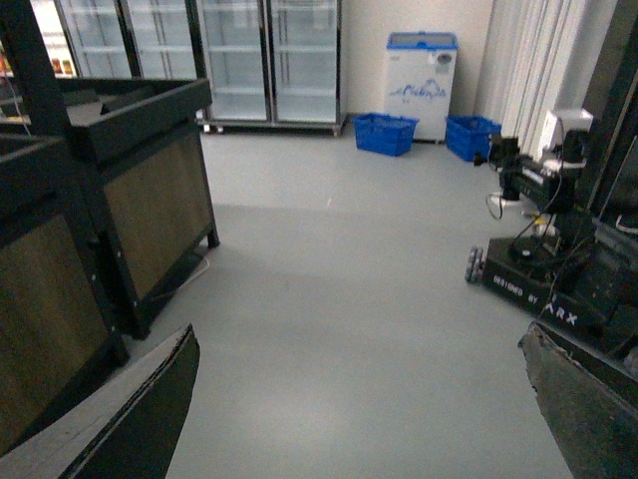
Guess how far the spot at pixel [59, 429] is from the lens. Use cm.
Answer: Around 6.6 cm.
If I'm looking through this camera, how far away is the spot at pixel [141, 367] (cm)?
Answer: Around 8.2 cm.
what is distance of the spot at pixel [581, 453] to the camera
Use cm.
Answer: Around 8.1 cm.
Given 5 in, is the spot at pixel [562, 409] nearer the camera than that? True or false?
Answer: True.
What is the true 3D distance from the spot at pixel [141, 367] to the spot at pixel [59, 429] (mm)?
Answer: Around 18 mm.
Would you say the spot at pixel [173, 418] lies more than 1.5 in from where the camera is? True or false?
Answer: True.
